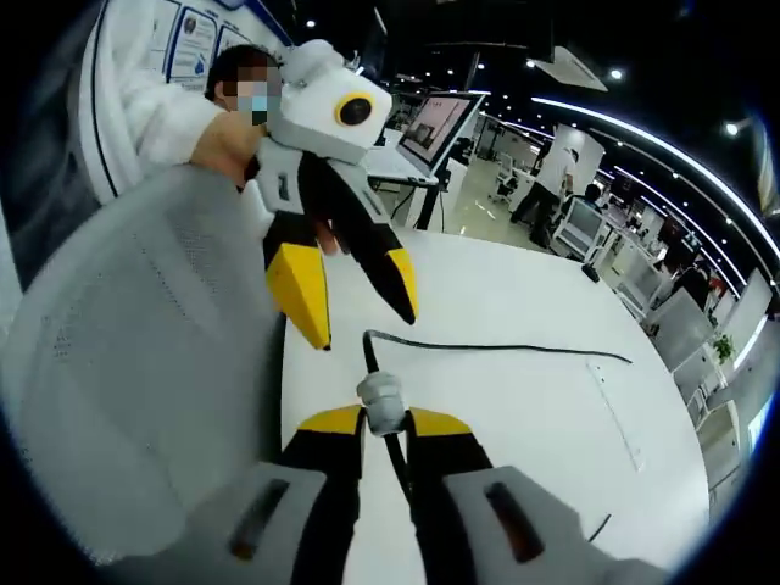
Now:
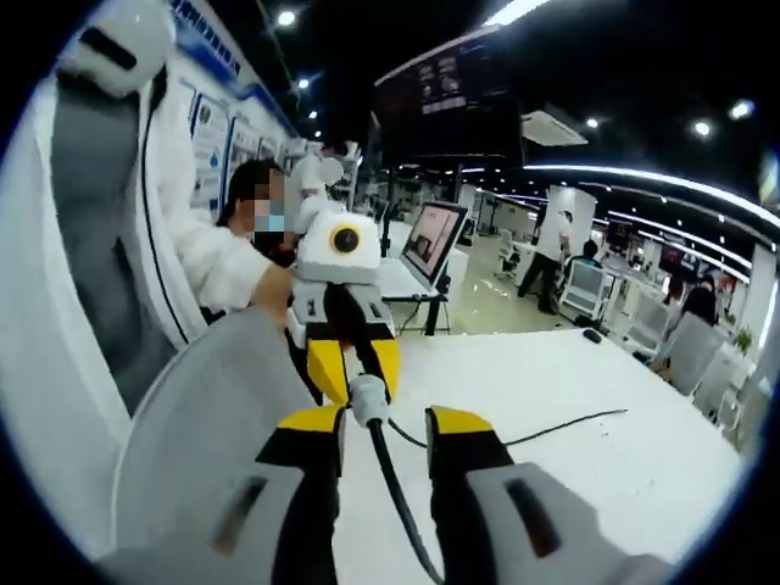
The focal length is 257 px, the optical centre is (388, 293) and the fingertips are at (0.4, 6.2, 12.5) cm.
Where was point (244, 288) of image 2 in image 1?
[187, 140]
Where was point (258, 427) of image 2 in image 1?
[200, 308]
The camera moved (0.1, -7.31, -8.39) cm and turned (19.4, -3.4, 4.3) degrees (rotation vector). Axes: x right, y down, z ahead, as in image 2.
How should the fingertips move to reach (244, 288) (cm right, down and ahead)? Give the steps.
Match in image 1: (187, 140)
Lens distortion: too large to triangulate
Depth by eye ≈ 29.9 cm
Right of the camera ≈ -18.9 cm
Down from the camera ≈ -0.7 cm
From the fingertips = (right, down, depth) − fingertips = (-18.9, -0.7, 29.9) − (0.4, 6.2, 12.5) = (-19.3, -6.9, 17.4) cm
Between the fingers? no
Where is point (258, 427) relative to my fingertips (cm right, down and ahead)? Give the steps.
Match in image 1: (200, 308)
Lens distortion: too large to triangulate
Depth by eye ≈ 26.7 cm
Right of the camera ≈ -16.6 cm
Down from the camera ≈ 17.2 cm
From the fingertips = (right, down, depth) − fingertips = (-16.6, 17.2, 26.7) − (0.4, 6.2, 12.5) = (-17.0, 11.0, 14.2) cm
Between the fingers? no
